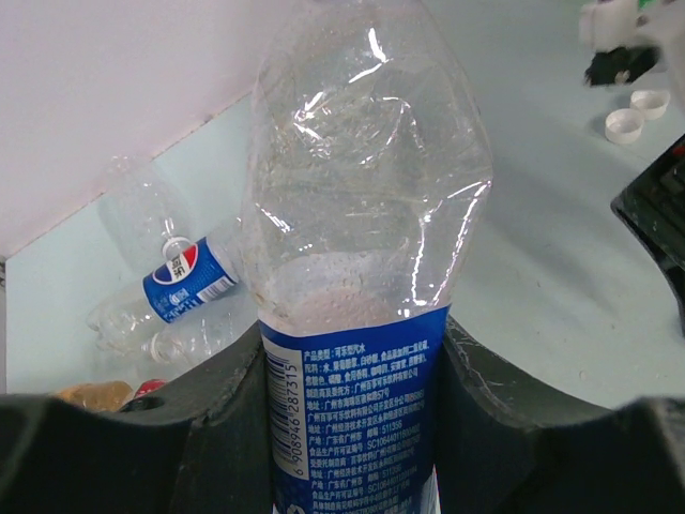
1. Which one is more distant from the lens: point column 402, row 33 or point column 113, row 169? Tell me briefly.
Point column 113, row 169 lies farther out.
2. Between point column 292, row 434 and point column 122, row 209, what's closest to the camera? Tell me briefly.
Looks like point column 292, row 434.
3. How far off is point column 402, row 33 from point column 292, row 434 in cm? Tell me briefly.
I'd say 8.8 cm.
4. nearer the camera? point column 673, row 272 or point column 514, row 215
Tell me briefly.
Point column 673, row 272 is closer to the camera.
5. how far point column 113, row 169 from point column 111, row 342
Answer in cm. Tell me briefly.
roughly 29.8 cm
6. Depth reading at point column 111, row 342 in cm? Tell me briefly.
Roughly 45.7 cm from the viewpoint.
